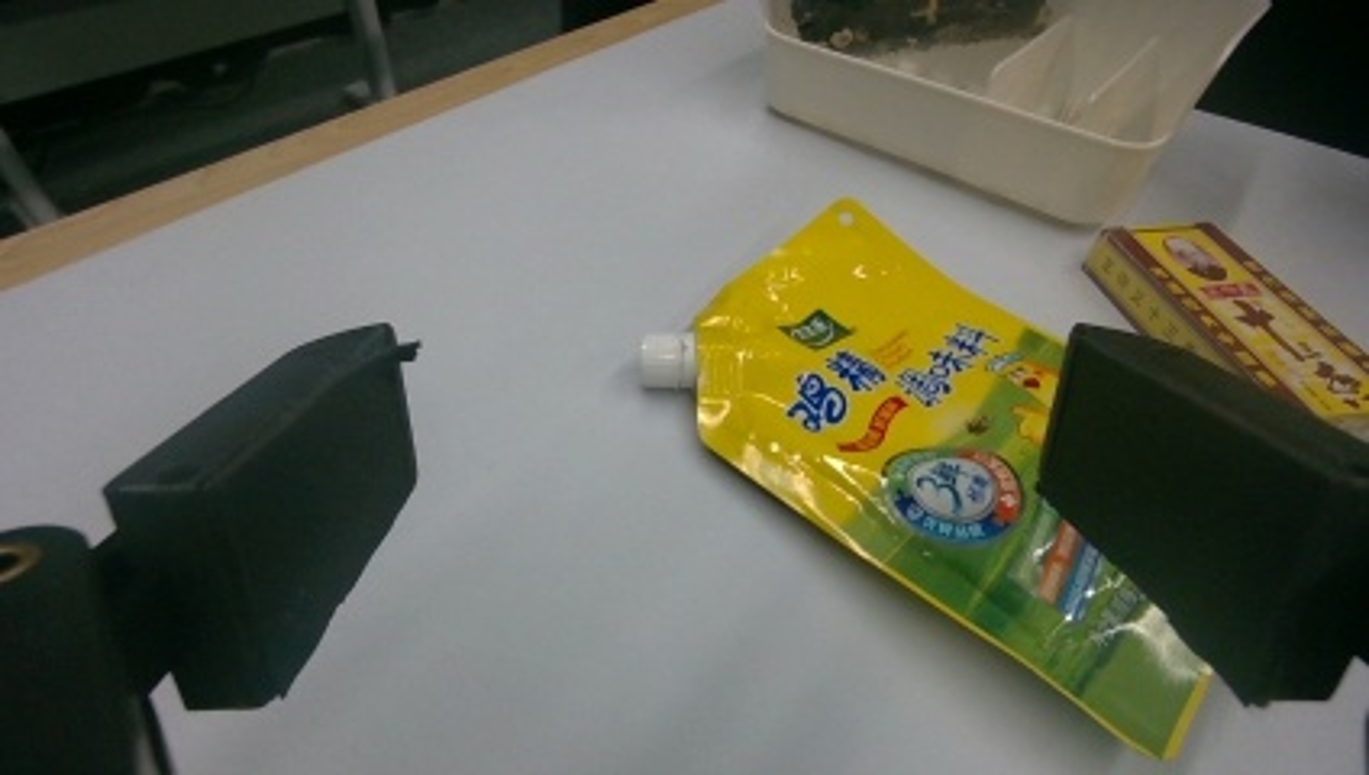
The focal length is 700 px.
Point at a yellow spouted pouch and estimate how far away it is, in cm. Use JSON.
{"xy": [876, 385], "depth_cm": 25.5}
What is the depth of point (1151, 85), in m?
0.372
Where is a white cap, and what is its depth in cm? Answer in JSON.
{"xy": [666, 363], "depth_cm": 25.6}
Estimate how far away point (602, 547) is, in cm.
22.1
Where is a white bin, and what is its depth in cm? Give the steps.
Location: (1038, 117)
Edges: (779, 111), (1186, 111)
Size in the image = 1186 - 779 = 407 px
Actual size ≈ 20.8 cm
Distance = focal length · actual size / size in the image = 700 · 20.8 / 407 = 35.8 cm
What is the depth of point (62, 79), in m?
1.285
